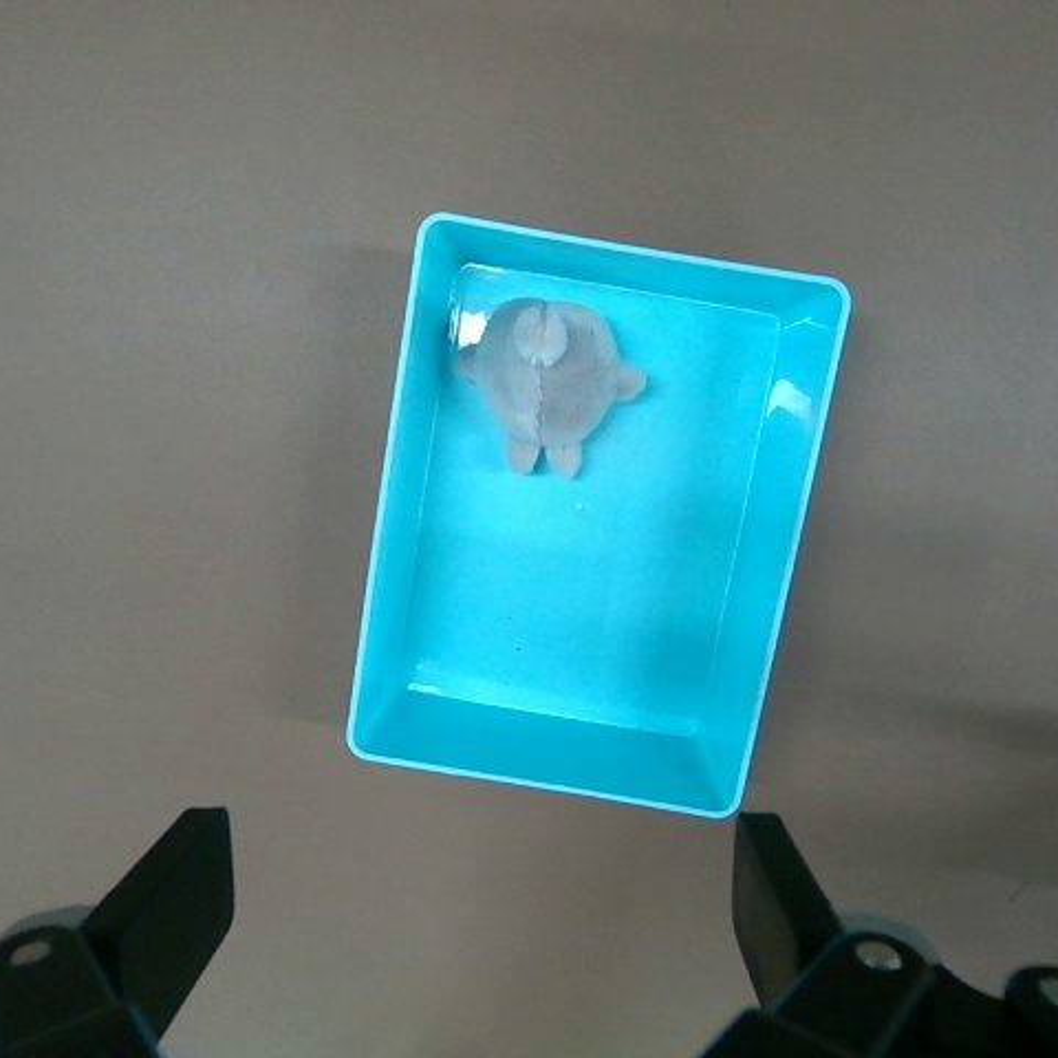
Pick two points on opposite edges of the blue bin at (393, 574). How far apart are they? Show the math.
Real span ~ 24.5 cm
Opposite edges: (381, 482), (796, 552)
Apparent span = sqrt((796 - 381)**2 + (552 - 482)**2) = 421 px
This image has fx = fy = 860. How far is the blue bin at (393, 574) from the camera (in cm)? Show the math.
Distance from the camera = focal length * real span / apparent span = 860 * 24.5 / 421 = 50.0 cm
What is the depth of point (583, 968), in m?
0.65
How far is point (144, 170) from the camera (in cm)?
56.1
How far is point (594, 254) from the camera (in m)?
0.49
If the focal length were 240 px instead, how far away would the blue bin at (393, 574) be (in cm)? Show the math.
Distance from the camera = focal length * real span / apparent span = 240 * 24.5 / 421 = 14.0 cm
